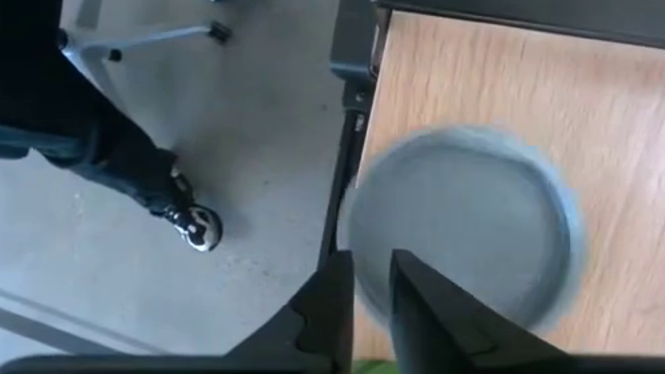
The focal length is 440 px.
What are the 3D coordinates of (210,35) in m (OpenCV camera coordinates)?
(-0.284, -0.355, 1.014)

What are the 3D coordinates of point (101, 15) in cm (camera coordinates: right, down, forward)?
(-57.8, -42.9, 107.7)

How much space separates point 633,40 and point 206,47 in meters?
1.030

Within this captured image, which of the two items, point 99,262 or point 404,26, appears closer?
point 404,26

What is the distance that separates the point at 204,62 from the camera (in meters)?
1.041

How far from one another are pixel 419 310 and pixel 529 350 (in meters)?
0.023

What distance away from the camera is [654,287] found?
13.6 centimetres

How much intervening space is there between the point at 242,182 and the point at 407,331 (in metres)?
1.004

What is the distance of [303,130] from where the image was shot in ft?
3.295

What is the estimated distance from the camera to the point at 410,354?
0.085 meters

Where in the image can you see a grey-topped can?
[464,226]

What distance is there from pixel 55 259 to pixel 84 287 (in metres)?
0.120

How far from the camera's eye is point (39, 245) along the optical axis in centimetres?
122.6

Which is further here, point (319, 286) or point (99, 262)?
point (99, 262)

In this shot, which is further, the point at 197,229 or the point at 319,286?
the point at 197,229

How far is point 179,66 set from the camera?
41.64 inches

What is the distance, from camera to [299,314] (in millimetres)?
68

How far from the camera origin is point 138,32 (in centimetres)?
101.9
